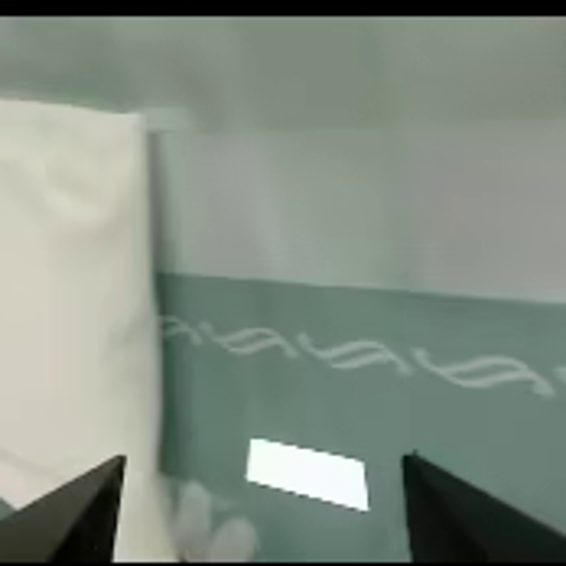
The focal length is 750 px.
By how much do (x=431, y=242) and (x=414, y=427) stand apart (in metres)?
0.056

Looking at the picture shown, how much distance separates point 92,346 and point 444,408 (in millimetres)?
136

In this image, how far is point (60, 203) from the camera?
0.261 metres

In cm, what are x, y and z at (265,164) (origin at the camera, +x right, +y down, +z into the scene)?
(-0.5, -3.3, 21.0)

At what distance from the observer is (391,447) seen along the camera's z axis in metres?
0.219

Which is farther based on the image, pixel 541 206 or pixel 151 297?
pixel 151 297

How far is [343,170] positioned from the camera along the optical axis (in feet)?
0.650

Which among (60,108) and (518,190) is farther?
(60,108)

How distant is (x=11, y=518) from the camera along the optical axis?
14.5cm

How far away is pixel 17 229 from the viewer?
27.8cm

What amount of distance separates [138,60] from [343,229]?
0.079 metres

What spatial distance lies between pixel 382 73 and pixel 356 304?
0.205 ft

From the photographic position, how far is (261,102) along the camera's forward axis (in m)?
0.204

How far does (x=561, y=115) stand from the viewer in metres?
0.166

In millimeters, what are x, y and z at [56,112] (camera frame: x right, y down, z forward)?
(-75, -56, 248)

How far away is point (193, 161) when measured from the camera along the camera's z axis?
22.3cm

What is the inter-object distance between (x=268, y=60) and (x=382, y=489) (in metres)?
0.129

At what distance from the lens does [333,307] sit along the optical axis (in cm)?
21.5

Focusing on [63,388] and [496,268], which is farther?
[63,388]

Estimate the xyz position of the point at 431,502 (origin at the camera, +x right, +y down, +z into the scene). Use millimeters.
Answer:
(34, 51, 171)

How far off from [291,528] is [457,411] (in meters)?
0.083
